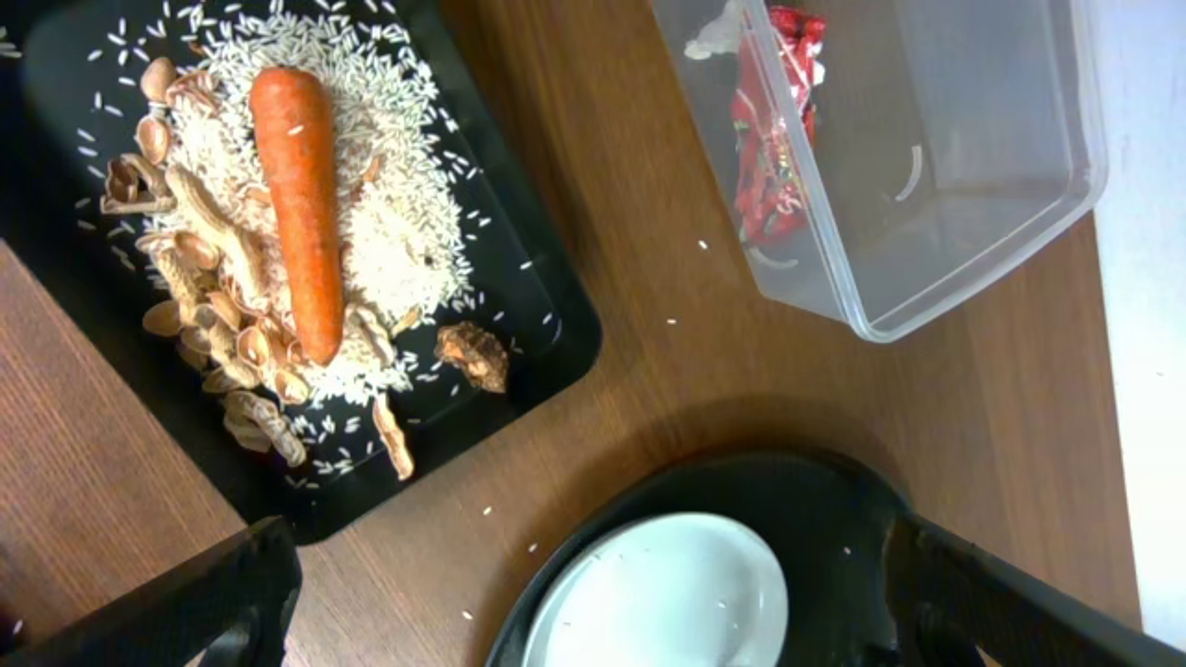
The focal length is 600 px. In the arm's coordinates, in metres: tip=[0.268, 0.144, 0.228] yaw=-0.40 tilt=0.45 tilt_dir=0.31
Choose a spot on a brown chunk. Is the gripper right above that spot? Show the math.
Brown chunk: at (471, 349)
Going straight down, the gripper lands at: (437, 328)
Error right in the picture ≈ 0.015 m
Error up in the picture ≈ -0.010 m
Picture right, in the arm's axes = (cos(yaw), sin(yaw)) = (cos(-0.40), sin(-0.40)) = (0.921, -0.389)
Picture up, in the arm's axes = (-sin(yaw), cos(yaw)) = (0.389, 0.921)
Move = error right × picture right + error up × picture up = 0.015 × (0.921, -0.389) + (-0.010) × (0.389, 0.921) = (0.010, -0.015) m
New position = tip + move = (0.268, 0.144) + (0.010, -0.015) = (0.278, 0.129) m
Distance to move = √(0.010² + (-0.015)²) = 0.018 m
Lined up (within 0.02 m)? 0.018 < 0.02, so yes
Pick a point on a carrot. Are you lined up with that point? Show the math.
Carrot: at (290, 100)
Going straight down, the gripper lands at: (437, 328)
Error right in the picture ≈ -0.060 m
Error up in the picture ≈ 0.103 m
Picture right, in the arm's axes = (cos(yaw), sin(yaw)) = (cos(-0.40), sin(-0.40)) = (0.921, -0.389)
Picture up, in the arm's axes = (-sin(yaw), cos(yaw)) = (0.389, 0.921)
Move = error right × picture right + error up × picture up = -0.060 × (0.921, -0.389) + 0.103 × (0.389, 0.921) = (-0.015, 0.118) m
New position = tip + move = (0.268, 0.144) + (-0.015, 0.118) = (0.253, 0.262) m
Distance to move = √((-0.015)² + 0.118²) = 0.119 m
Lined up (within 0.02 m)? 0.119 ≥ 0.02, so no
